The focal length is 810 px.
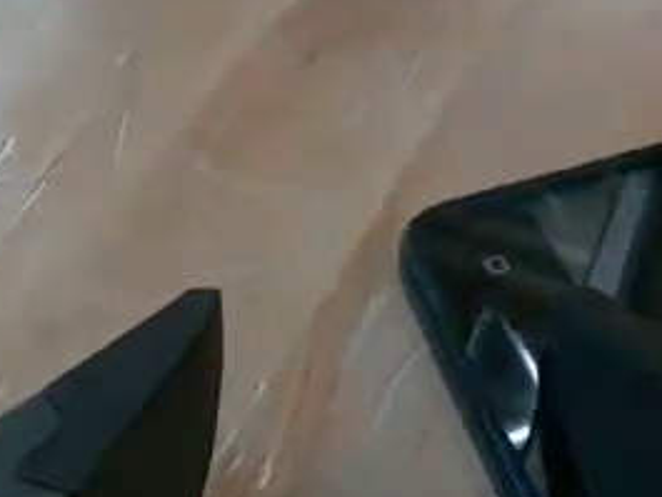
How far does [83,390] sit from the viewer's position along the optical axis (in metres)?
0.075

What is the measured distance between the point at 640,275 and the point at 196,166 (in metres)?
0.085

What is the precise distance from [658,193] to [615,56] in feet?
0.137

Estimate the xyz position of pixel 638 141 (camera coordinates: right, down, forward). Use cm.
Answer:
(6.1, -2.2, 16.1)

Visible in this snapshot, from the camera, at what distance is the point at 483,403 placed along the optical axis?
0.126m

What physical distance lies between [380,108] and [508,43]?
0.035 meters

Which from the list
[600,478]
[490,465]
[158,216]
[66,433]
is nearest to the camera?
[66,433]

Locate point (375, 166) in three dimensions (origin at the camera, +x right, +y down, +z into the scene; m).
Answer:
(0.009, -0.016, 0.159)

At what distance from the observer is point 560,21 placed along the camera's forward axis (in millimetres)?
182

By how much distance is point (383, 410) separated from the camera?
13.3 cm

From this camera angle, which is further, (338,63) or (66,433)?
(338,63)

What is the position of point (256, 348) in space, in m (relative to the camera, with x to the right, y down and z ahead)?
(-0.013, 0.017, 0.139)

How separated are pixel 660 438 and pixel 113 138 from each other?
0.398 feet

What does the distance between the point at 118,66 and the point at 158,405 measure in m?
0.119

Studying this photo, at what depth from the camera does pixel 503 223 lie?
0.476ft

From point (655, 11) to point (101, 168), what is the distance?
0.421 ft

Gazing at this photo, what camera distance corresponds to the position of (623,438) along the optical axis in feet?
0.288

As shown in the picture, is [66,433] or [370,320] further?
[370,320]

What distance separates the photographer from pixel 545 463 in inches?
4.68

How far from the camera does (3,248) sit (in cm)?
15.0

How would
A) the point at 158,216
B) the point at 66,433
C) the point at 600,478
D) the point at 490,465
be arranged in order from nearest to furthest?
1. the point at 66,433
2. the point at 600,478
3. the point at 490,465
4. the point at 158,216

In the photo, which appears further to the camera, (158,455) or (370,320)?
(370,320)

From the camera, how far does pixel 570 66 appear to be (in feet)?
0.571
